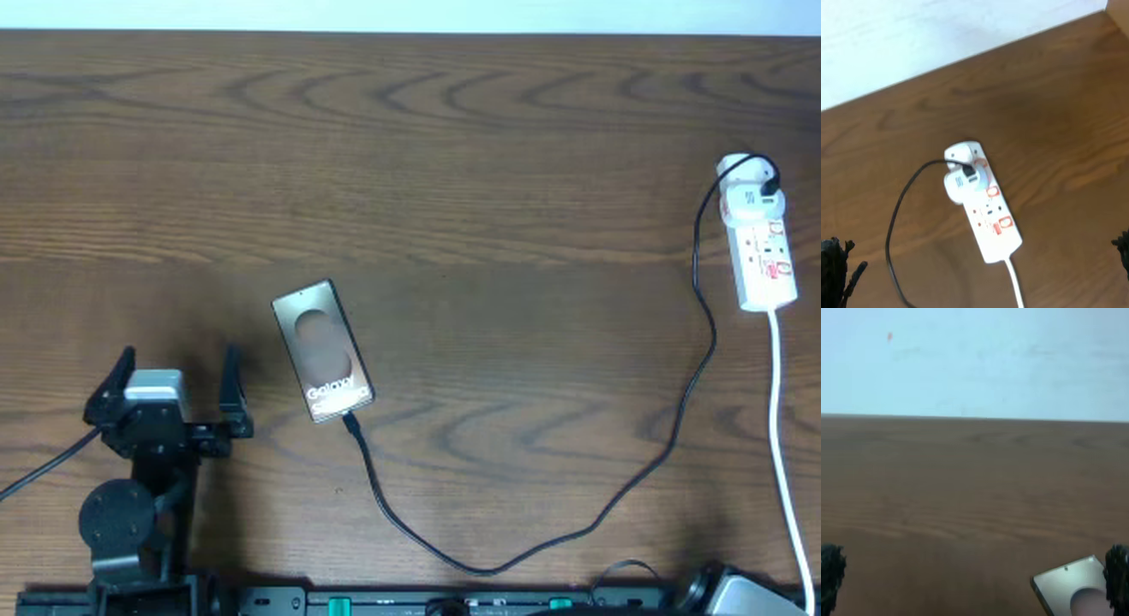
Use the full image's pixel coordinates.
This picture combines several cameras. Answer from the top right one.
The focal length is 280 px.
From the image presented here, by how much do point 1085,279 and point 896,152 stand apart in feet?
1.293

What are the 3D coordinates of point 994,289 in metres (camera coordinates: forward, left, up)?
(0.427, -0.030, -0.209)

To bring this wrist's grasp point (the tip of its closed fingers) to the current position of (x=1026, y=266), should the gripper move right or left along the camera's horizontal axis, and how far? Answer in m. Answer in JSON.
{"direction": "right", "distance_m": 0.082}

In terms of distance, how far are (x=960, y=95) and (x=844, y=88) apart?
24.2cm

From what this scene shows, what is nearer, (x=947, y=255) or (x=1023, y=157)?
(x=947, y=255)

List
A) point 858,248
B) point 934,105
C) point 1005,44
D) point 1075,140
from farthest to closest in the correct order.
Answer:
1. point 1005,44
2. point 934,105
3. point 1075,140
4. point 858,248

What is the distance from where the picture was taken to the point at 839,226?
0.495m

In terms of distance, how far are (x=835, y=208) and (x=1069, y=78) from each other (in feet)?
1.742

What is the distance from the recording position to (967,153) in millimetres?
495

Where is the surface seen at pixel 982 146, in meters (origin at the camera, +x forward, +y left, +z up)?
(0.533, -0.016, 0.014)

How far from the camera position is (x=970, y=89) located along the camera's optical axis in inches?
23.32

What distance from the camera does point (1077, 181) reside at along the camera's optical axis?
0.489 metres

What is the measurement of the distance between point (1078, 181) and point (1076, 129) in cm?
10.6

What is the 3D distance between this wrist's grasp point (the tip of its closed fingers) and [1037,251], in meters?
0.385

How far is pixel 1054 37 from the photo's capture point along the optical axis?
0.634 meters

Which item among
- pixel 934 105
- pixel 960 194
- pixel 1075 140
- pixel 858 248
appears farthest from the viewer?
pixel 934 105

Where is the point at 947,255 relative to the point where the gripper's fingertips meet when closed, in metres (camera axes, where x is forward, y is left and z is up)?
(0.360, 0.044, -0.132)

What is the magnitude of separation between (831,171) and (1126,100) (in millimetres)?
599

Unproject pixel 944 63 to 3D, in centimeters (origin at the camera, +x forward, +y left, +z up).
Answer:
(62.0, 6.8, 20.2)

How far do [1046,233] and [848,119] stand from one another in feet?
1.507

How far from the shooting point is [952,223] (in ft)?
1.562

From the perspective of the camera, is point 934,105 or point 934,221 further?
point 934,105

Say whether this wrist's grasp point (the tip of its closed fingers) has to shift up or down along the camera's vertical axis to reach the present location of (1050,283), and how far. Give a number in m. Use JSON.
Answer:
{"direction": "down", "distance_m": 0.163}

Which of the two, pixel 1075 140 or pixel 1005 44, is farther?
pixel 1005 44

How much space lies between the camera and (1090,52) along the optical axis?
1.991 ft

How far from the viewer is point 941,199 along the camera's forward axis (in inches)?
19.53

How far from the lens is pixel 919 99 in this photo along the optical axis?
1.948 ft
